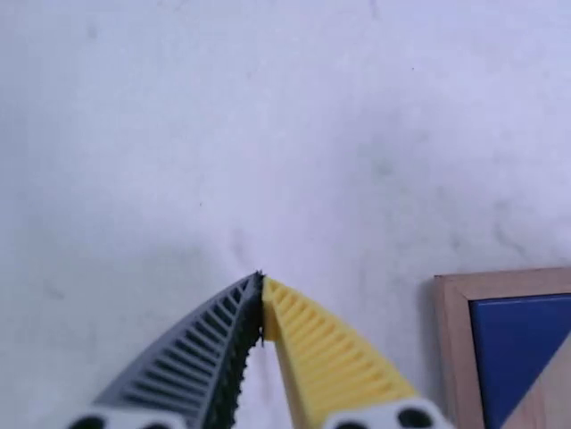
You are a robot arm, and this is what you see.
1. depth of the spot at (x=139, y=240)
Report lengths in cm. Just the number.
16.2
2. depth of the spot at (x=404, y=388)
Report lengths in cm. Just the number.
8.4
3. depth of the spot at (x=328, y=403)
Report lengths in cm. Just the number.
8.2
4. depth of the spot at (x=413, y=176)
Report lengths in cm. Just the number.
17.0
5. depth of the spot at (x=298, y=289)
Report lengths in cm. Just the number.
16.1
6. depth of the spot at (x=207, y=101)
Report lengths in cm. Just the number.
17.3
